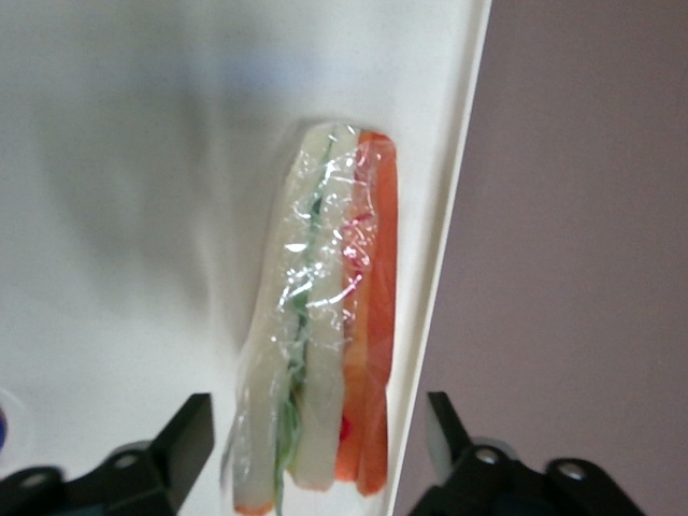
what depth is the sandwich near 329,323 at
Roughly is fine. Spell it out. six inches
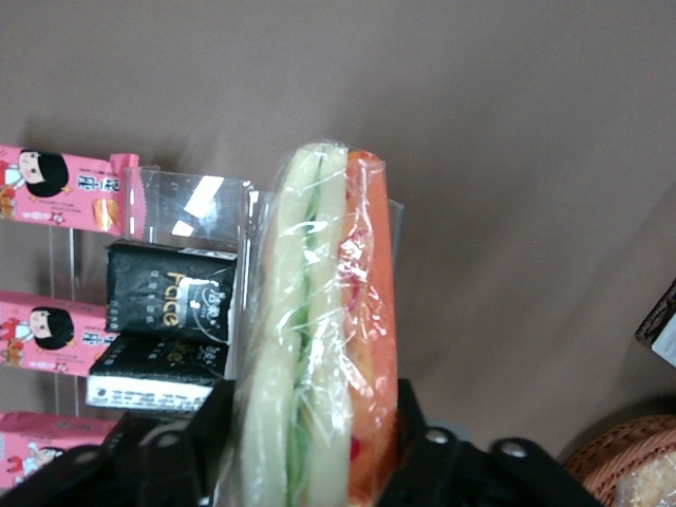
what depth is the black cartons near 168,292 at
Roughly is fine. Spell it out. nine inches
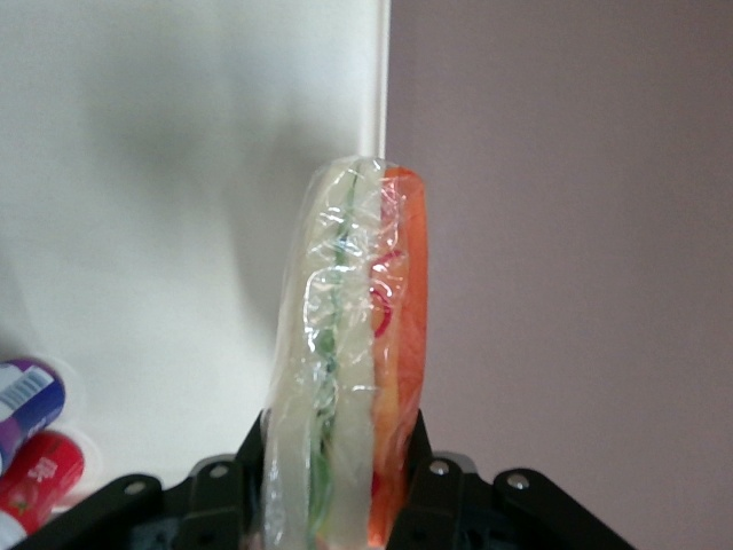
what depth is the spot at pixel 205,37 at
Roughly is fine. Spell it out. ten inches
